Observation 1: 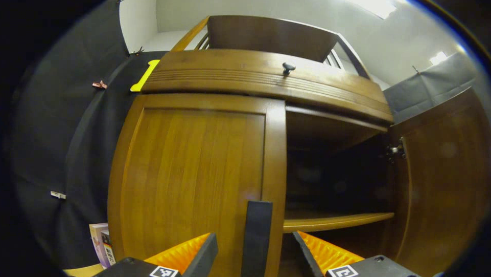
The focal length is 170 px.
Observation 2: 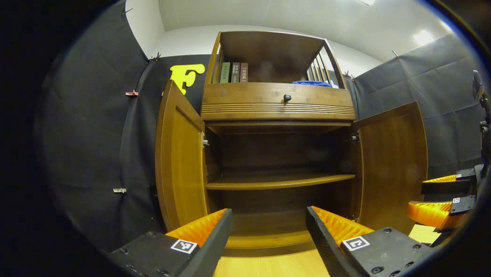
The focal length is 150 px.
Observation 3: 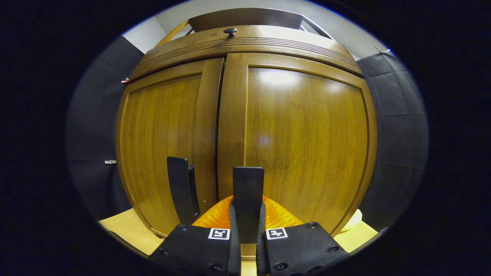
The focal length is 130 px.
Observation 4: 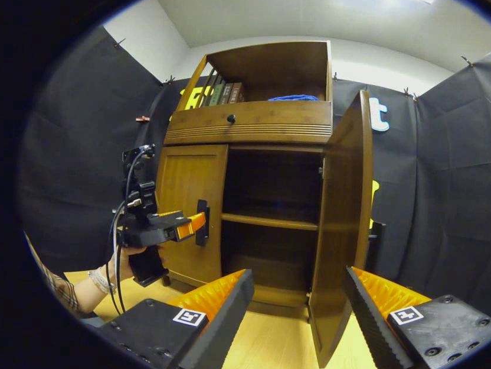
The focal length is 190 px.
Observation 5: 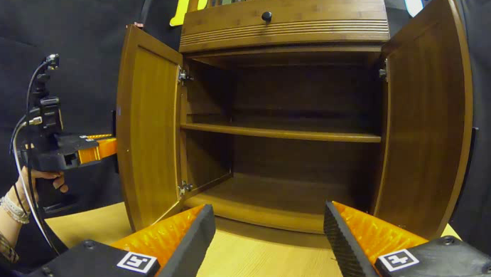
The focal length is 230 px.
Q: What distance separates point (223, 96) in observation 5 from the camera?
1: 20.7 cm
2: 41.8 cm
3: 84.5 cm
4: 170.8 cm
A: 3
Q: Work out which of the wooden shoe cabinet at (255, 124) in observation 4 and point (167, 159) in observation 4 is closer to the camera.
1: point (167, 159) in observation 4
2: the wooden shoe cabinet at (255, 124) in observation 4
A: 2
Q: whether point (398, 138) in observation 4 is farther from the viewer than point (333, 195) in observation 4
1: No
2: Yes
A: 2
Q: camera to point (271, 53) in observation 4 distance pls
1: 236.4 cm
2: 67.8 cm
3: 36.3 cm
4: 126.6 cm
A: 2
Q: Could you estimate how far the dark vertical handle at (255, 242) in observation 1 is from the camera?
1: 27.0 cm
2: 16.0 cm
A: 2
